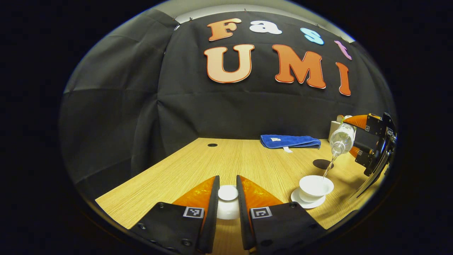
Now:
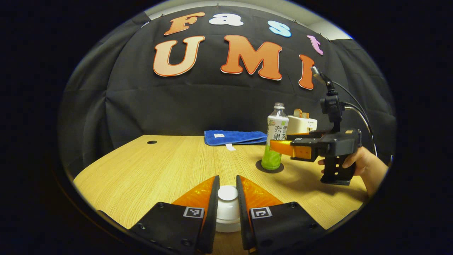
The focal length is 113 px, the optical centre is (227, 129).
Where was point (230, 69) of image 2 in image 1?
[284, 78]
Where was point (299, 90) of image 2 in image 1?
[340, 97]
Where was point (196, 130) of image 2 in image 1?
[250, 134]
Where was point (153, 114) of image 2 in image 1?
[211, 119]
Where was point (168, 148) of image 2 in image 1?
[232, 151]
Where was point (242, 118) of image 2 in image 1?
[294, 123]
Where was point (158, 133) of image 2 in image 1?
[213, 136]
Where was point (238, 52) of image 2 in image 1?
[288, 62]
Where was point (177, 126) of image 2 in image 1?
[236, 131]
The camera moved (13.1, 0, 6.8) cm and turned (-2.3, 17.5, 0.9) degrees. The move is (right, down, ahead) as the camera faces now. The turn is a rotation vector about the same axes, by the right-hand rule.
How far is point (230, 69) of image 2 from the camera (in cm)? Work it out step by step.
Same point in image 1: (284, 78)
Lens distortion: too large to triangulate
Estimated depth ≈ 53.3 cm
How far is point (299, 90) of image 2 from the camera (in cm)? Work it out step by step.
Same point in image 1: (340, 97)
Lens distortion: too large to triangulate
Estimated depth ≈ 57.8 cm
